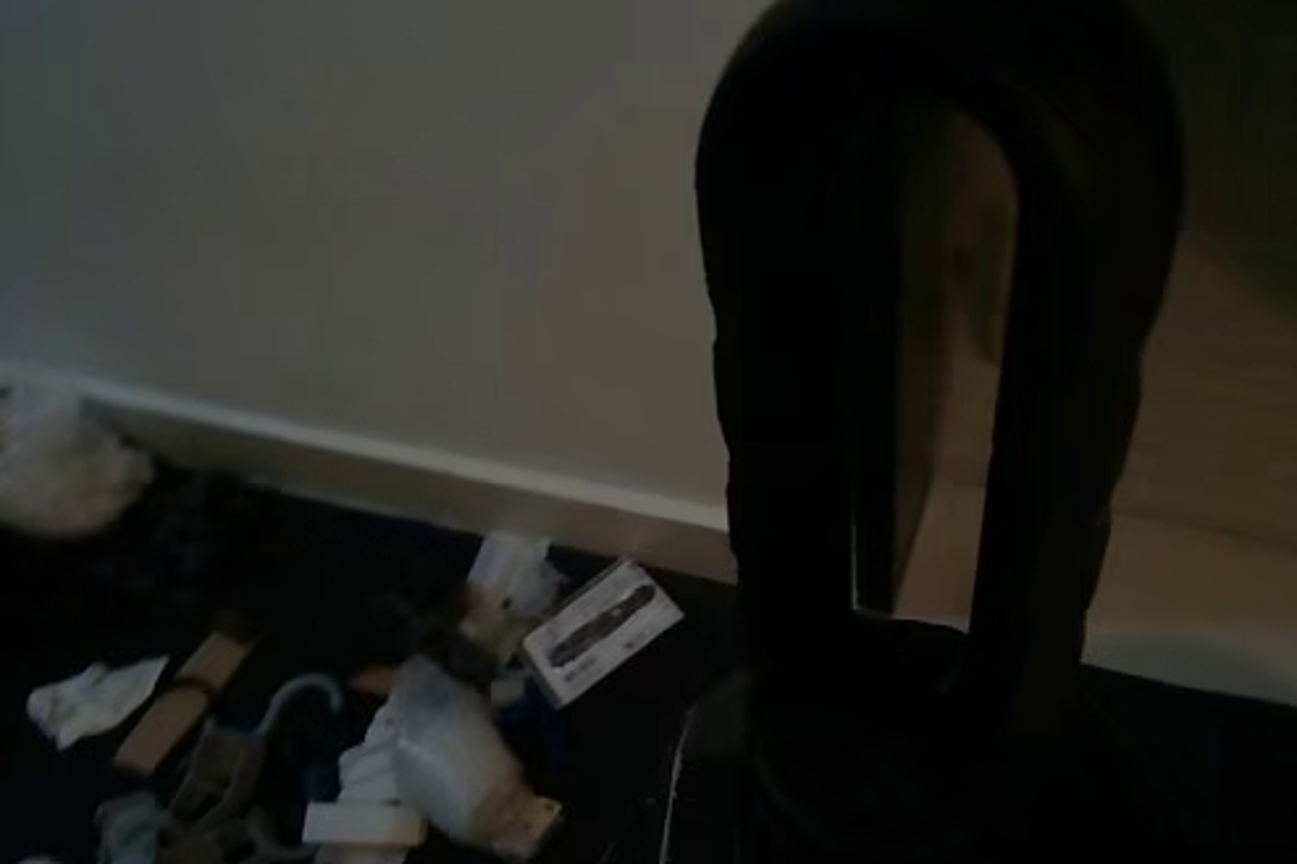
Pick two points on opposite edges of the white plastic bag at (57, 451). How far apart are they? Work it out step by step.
True span ~ 12.8 cm
Edges: (57, 387), (57, 537)
Apparent span = 537 - 387 = 150 px
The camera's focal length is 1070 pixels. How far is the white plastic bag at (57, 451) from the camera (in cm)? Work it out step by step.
Distance = focal length * true span / apparent span = 1070 * 12.8 / 150 = 91.3 cm
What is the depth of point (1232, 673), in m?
0.81
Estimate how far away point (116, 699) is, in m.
0.84
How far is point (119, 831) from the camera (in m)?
0.77
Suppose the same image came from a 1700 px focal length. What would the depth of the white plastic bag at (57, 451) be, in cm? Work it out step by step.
Distance = focal length * true span / apparent span = 1700 * 12.8 / 150 = 145.1 cm
